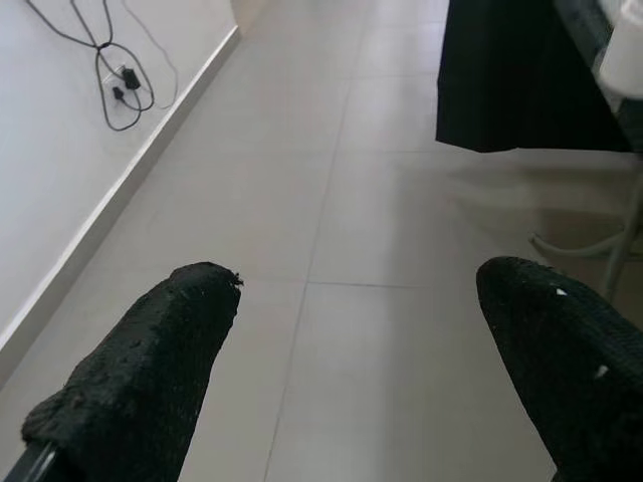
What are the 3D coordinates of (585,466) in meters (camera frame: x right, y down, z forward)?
(0.043, 0.037, 0.067)

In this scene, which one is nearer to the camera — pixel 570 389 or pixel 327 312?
pixel 570 389

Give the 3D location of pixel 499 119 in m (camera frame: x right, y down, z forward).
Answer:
(0.407, -0.277, 0.935)

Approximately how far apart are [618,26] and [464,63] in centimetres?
68.0

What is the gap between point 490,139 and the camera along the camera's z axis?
98.0 cm

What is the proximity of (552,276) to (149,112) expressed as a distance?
1590 millimetres

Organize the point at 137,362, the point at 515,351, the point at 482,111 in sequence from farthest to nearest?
1. the point at 482,111
2. the point at 515,351
3. the point at 137,362

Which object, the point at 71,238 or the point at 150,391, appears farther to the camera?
the point at 71,238

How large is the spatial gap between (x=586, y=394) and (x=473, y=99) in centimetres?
99.4

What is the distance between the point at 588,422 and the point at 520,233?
1.098 m

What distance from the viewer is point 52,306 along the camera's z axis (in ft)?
3.549

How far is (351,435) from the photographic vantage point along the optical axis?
0.807 metres

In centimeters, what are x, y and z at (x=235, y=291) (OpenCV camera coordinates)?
(-2.2, 1.3, 10.5)

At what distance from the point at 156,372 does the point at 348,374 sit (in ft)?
2.829

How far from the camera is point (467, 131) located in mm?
1007

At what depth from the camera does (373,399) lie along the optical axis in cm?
84.2

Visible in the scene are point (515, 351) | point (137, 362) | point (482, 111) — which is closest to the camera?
point (137, 362)

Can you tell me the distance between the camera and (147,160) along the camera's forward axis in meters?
1.441

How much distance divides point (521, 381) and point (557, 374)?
0.014 meters

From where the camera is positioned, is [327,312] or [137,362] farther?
[327,312]

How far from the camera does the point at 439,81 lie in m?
1.026

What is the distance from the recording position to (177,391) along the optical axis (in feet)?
0.226

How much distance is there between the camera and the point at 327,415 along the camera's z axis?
0.835 meters
